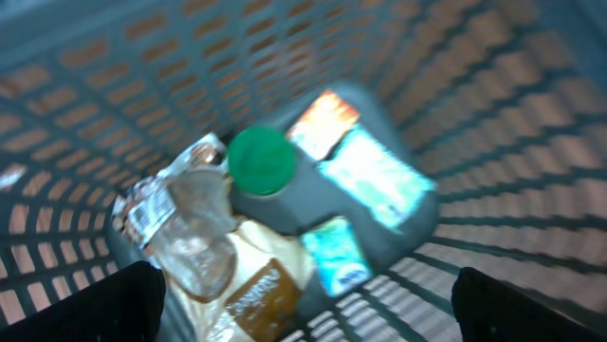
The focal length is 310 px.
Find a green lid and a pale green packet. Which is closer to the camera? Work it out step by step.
Green lid: pixel (262, 161), depth: about 29.5 cm
Pale green packet: pixel (329, 241), depth: about 33.7 cm
Comparison: 29.5 < 33.7
Closer to the camera: green lid
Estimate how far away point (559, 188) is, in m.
0.23
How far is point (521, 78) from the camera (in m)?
0.22
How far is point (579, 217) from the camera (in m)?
0.21
